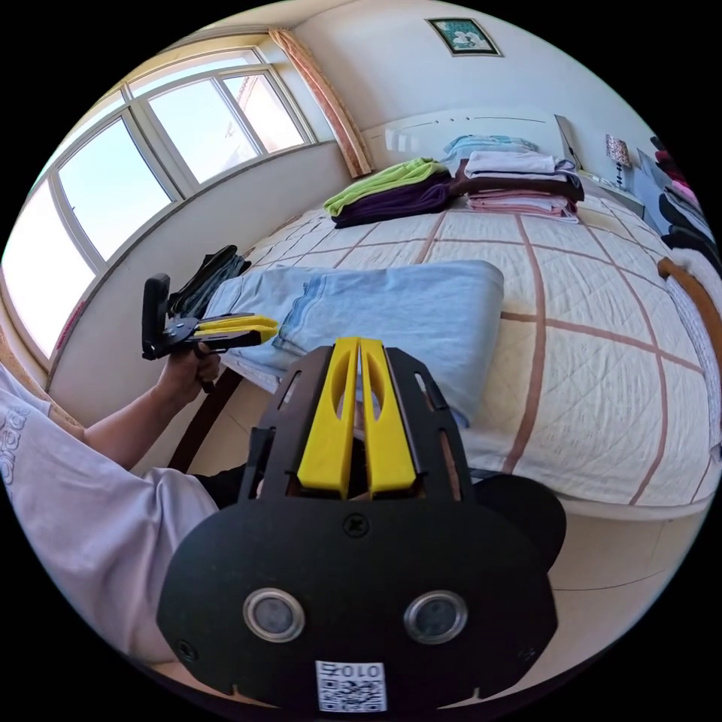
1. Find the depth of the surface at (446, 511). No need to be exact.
5 centimetres
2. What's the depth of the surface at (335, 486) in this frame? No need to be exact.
6 centimetres
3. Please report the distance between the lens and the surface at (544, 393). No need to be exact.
13 centimetres
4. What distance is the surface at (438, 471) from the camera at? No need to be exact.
6 centimetres
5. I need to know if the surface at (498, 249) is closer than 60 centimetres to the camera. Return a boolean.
true
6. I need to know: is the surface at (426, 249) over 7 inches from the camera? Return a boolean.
true
